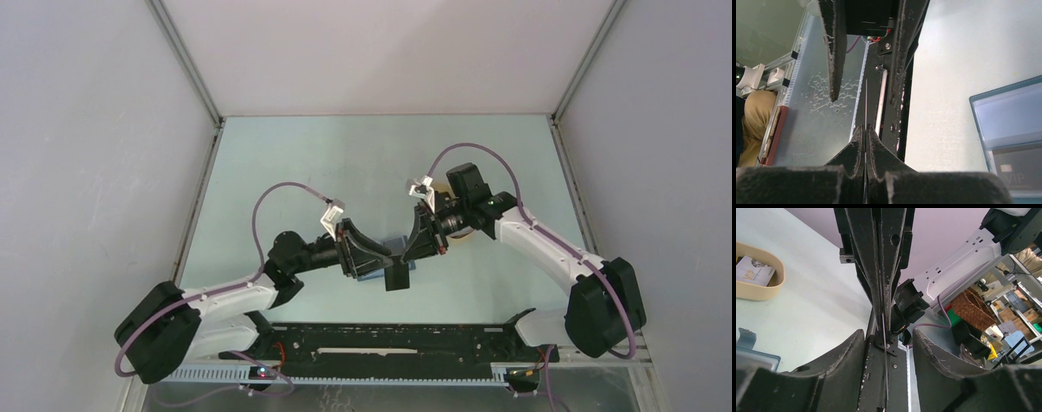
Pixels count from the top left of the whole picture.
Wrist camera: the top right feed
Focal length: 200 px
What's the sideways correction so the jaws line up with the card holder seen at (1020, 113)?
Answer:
Maybe 7.8 inches right.
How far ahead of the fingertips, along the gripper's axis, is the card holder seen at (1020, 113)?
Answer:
Approximately 2.7 inches.
